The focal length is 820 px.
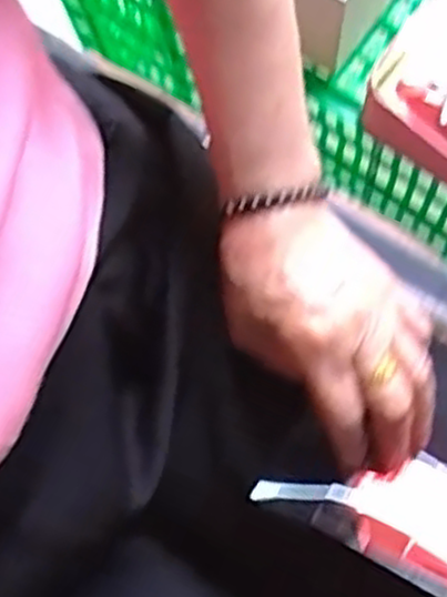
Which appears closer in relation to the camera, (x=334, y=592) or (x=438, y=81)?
(x=334, y=592)

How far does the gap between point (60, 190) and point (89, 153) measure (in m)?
0.034

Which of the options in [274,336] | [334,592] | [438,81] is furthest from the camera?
[438,81]

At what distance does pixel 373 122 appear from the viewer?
0.584 meters

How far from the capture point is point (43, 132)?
35.7 centimetres

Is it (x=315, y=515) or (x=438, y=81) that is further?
(x=438, y=81)

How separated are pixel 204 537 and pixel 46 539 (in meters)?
0.096

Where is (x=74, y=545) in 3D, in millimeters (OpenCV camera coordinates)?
(-66, 110, 386)

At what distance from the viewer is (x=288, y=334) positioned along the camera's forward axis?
0.370m

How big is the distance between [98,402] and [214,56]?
0.162 meters

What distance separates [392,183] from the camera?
68.5 centimetres

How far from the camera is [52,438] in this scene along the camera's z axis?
0.363m

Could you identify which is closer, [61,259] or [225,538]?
[61,259]

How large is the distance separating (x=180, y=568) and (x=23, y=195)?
0.219m

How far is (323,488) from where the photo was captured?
39.8cm

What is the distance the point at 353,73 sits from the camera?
629 millimetres

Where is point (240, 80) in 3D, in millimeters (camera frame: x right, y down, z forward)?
(7, -96, 357)

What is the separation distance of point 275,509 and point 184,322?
0.101m

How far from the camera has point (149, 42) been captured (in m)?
0.778

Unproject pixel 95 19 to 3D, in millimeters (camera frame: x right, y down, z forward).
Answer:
(-122, -270, 795)

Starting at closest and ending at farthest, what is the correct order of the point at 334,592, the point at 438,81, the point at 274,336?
the point at 274,336, the point at 334,592, the point at 438,81

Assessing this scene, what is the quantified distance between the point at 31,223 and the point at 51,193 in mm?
17

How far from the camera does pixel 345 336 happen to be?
0.367m
